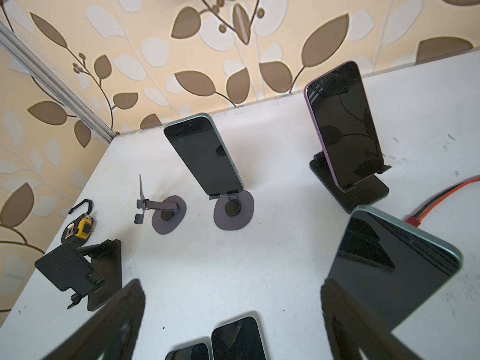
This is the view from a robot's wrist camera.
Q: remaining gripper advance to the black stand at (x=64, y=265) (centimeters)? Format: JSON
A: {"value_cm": 18.1}
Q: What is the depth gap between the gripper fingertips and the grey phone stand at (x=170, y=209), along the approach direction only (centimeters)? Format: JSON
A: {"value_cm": 28.9}
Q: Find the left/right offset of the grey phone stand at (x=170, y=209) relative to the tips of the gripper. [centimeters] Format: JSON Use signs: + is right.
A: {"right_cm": -12.7}
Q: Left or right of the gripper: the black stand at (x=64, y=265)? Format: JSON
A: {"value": "left"}
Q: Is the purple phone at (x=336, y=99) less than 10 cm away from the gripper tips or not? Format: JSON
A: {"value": false}
